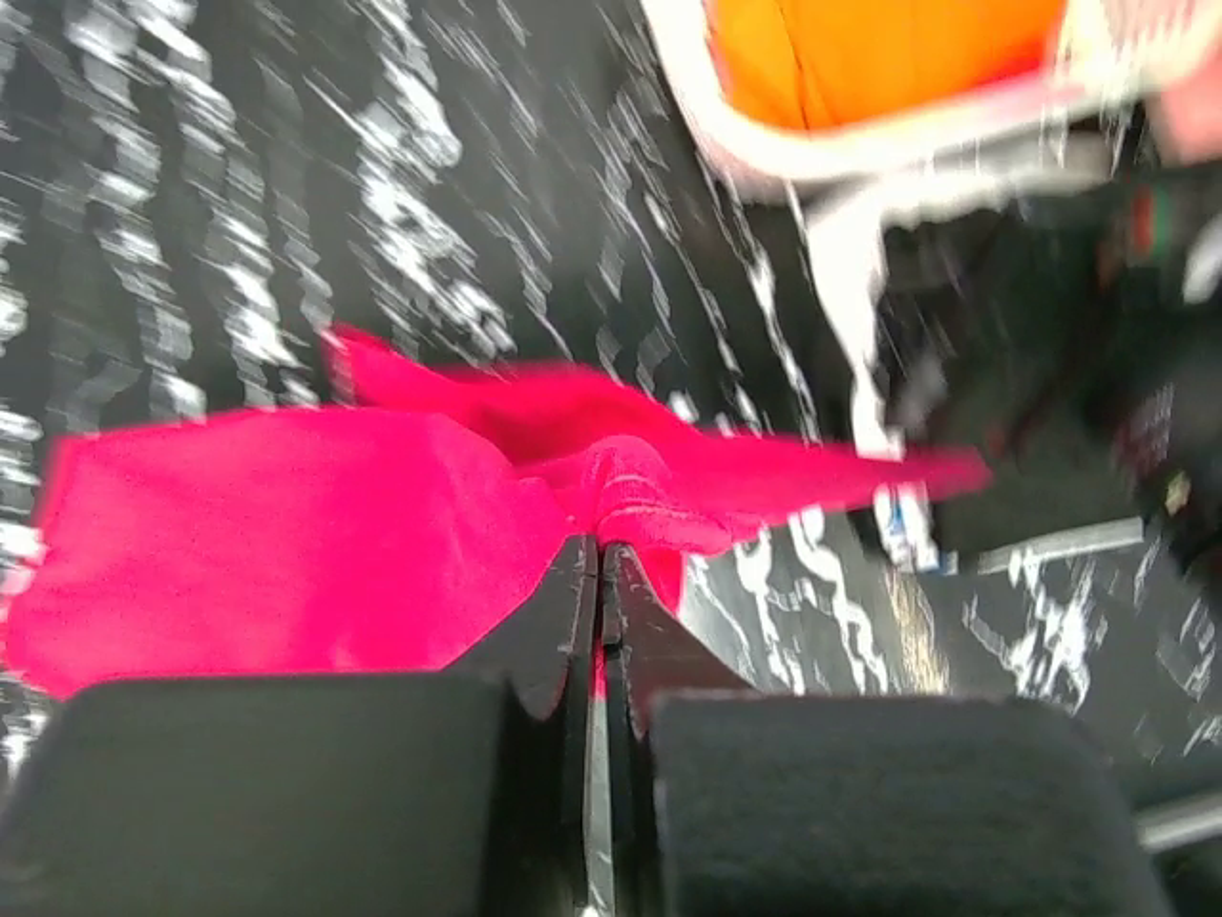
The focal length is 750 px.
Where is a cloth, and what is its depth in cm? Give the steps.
Pixel: (808, 65)
Endpoints: (718, 64), (1037, 64)
Size in pixels = 1037 - 718 = 319 px
True size: about 20.9 cm
Depth = focal length * true size / size in pixels = 750 * 20.9 / 319 = 49.1 cm
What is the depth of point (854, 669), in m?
0.465
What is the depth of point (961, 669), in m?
0.469
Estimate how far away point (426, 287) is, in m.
0.470
